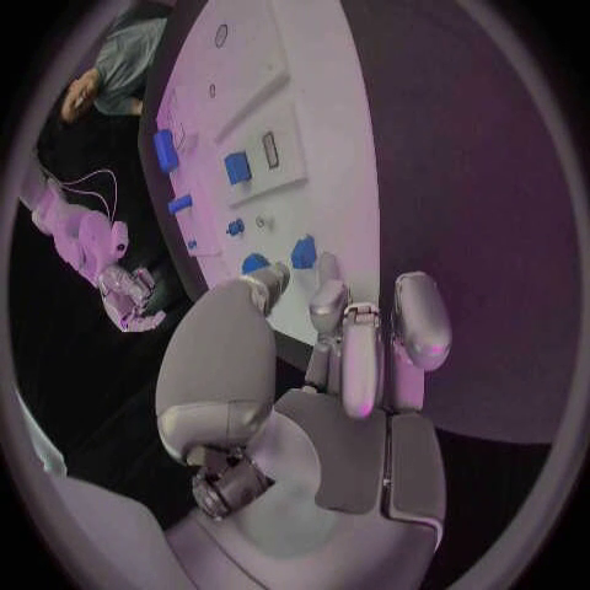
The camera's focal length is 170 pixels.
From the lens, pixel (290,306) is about 0.211 metres away.
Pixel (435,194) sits 0.073 metres from the camera.
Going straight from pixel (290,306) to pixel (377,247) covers 0.125 metres.
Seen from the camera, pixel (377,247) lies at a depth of 0.113 metres.
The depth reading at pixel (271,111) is 0.101 metres.
